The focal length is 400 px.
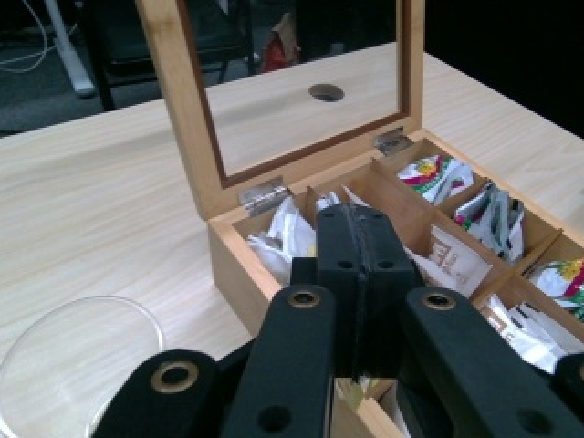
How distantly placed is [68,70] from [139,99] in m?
0.415

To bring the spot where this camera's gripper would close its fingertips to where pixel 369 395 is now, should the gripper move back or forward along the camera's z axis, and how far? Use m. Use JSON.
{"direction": "forward", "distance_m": 0.086}

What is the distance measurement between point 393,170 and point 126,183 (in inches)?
10.30

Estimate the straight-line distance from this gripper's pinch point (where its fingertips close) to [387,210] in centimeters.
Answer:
23.4

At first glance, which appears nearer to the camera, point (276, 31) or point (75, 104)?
point (276, 31)

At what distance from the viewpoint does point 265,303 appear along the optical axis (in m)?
0.242

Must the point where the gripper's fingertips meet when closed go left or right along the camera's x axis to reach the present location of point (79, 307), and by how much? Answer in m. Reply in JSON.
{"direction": "left", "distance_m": 0.123}

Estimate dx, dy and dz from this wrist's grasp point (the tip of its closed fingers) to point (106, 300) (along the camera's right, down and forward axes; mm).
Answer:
(-111, 34, 95)

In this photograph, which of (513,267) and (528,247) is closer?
(513,267)

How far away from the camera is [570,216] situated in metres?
0.412

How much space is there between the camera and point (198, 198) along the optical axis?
0.271 meters

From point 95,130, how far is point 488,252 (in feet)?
1.400

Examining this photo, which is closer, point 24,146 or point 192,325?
point 192,325

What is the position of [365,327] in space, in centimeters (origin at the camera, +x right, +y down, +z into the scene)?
(1.6, 2.3, 8.4)

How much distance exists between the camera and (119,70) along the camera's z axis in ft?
3.554

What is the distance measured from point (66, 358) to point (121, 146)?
0.931 ft

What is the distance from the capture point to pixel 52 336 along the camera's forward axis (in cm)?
20.4

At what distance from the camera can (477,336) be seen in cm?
6.2

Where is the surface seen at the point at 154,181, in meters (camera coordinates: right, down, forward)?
(-0.138, -0.038, 0.409)

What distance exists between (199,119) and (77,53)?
2054 mm

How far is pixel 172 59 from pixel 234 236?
4.45 inches

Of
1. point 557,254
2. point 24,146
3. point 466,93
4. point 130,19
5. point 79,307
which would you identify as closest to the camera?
point 79,307

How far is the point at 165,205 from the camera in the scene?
387 mm

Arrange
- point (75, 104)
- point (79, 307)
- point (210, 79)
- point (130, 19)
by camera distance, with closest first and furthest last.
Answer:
point (79, 307) < point (210, 79) < point (130, 19) < point (75, 104)

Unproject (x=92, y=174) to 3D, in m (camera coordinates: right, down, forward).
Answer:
(-0.201, -0.045, 0.411)

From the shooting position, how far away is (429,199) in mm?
329

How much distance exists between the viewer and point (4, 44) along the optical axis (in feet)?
6.509
